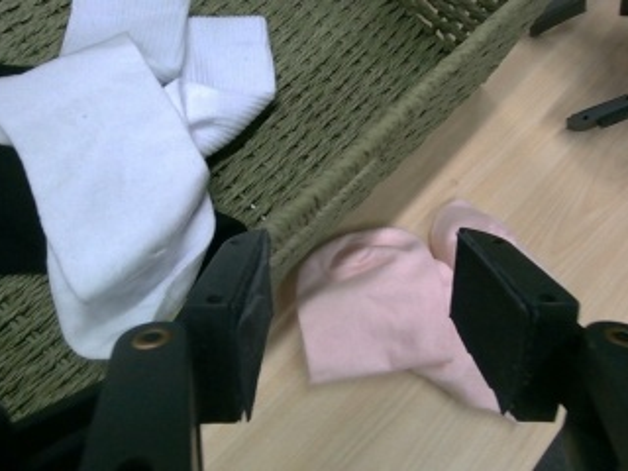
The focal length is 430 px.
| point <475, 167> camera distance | 28.7cm |
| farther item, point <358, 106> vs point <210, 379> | point <358, 106> |
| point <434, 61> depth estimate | 30.1cm |
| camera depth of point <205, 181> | 22.6cm |
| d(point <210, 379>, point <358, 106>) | 24.0cm |
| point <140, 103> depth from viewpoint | 22.6cm |
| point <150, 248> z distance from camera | 20.2cm |
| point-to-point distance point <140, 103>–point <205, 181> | 5.4cm |
